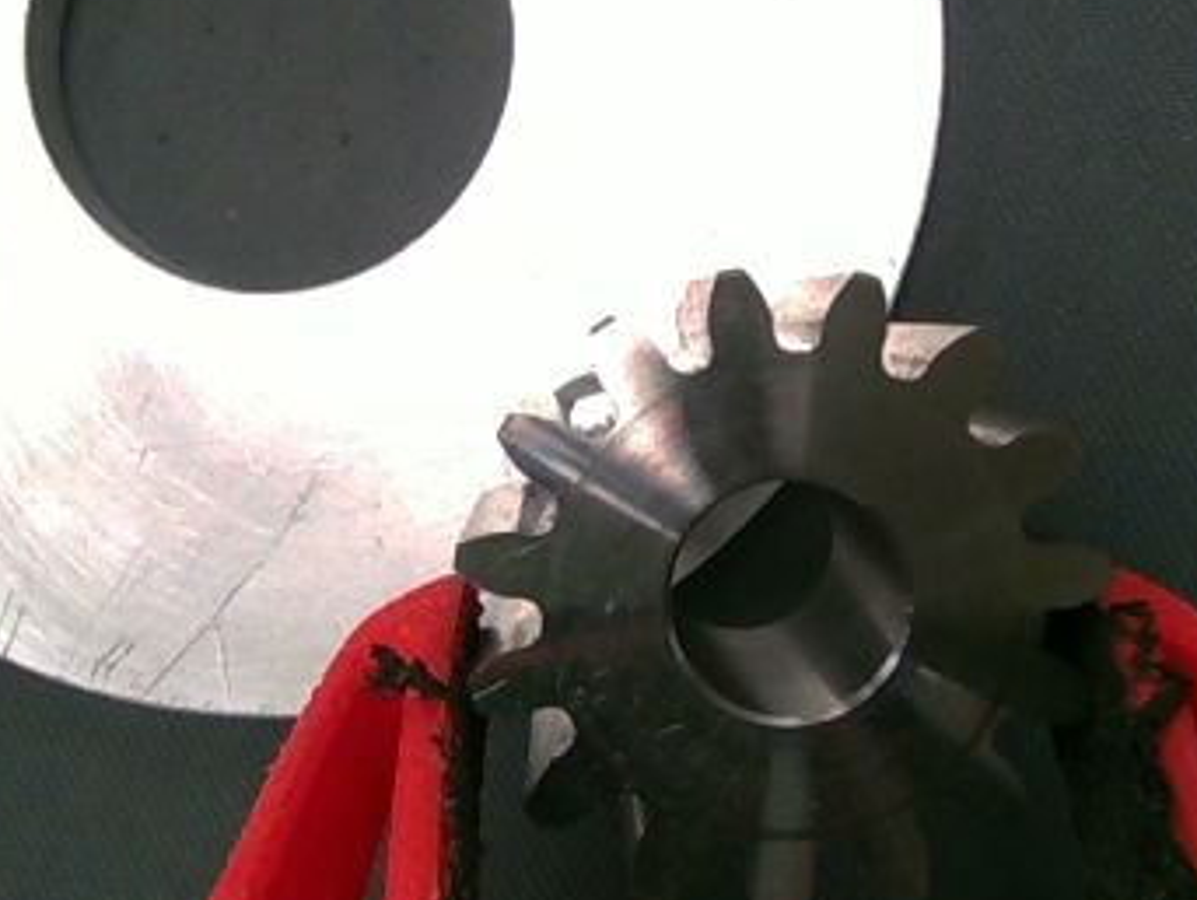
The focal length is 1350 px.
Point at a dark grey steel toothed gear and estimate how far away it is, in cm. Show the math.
Pixel: (691, 646)
Edges: (594, 803), (988, 338)
Apparent span = sqrt((988 - 594)^2 + (803 - 338)^2) = 609 px
True span: about 3.9 cm
Distance from the camera = focal length * true span / apparent span = 1350 * 3.9 / 609 = 8.6 cm
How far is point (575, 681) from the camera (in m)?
0.08
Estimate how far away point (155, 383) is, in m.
0.14
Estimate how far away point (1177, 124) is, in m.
0.15
